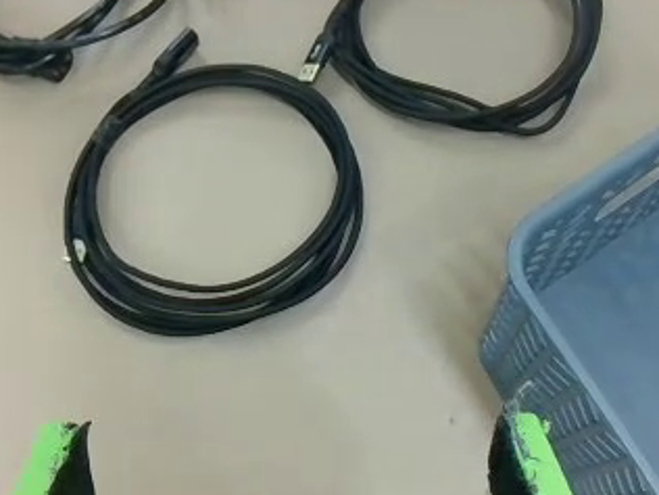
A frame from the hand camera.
Quick one: depth of the surface at (226, 312), in cm? Reply in plain English.
38.8 cm, roughly.
depth from camera for the surface at (226, 9)
Give it in cm. Reply in plain English.
47.5 cm from the camera.
depth of the surface at (295, 143)
Give it in cm. Reply in plain English.
It's about 43.6 cm away.
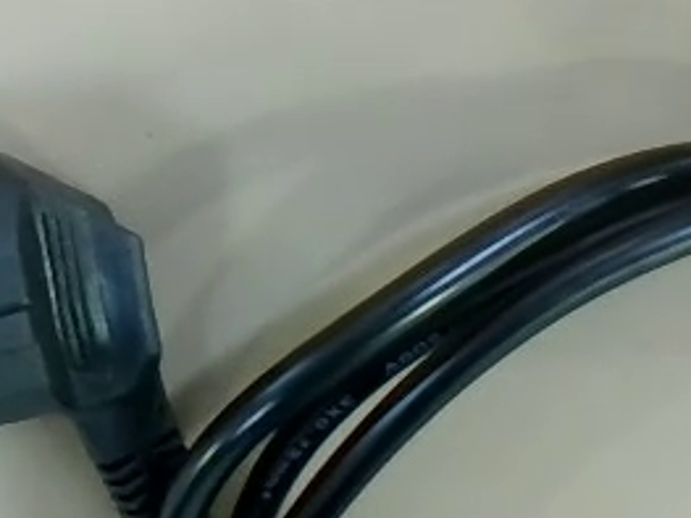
Quick one: depth of the surface at (337, 416), in cm? Reply in plain English.
13.4 cm, roughly.
depth from camera for the surface at (508, 432)
Give it in cm. Reply in plain English.
15.3 cm from the camera.
depth of the surface at (327, 195)
Give it in cm. Reply in plain English.
It's about 14.1 cm away.
